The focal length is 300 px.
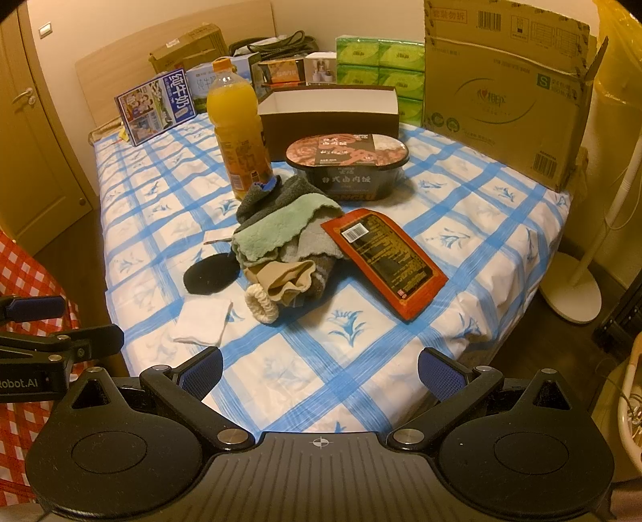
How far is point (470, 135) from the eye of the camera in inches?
24.21

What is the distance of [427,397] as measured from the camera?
0.321 metres

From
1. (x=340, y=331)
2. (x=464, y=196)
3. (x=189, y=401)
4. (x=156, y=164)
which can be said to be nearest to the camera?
(x=189, y=401)

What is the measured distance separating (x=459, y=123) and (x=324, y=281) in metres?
0.581

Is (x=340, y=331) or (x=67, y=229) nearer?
(x=340, y=331)

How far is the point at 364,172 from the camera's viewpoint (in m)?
0.462

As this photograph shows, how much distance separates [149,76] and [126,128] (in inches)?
32.61

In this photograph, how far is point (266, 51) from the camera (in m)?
1.291

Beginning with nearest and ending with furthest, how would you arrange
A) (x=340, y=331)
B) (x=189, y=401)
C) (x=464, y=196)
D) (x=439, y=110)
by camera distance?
(x=189, y=401) < (x=340, y=331) < (x=464, y=196) < (x=439, y=110)

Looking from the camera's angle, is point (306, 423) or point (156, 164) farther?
point (156, 164)

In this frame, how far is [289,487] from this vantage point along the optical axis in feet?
0.140

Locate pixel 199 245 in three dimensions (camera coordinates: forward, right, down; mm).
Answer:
(483, -205, -55)

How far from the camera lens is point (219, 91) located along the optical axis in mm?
404

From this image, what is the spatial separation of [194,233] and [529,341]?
99.4 cm

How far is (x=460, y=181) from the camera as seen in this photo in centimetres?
54.0

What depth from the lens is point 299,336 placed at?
35.5 cm

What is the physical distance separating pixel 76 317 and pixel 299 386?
0.834m

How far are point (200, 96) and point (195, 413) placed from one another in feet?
4.150

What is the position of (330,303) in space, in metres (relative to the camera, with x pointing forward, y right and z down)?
(0.384, 0.014, 0.033)

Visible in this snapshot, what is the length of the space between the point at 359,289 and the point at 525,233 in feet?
1.036

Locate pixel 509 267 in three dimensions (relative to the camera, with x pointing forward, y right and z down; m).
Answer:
(0.392, 0.288, -0.016)

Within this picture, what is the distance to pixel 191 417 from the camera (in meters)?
0.062

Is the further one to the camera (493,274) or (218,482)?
(493,274)
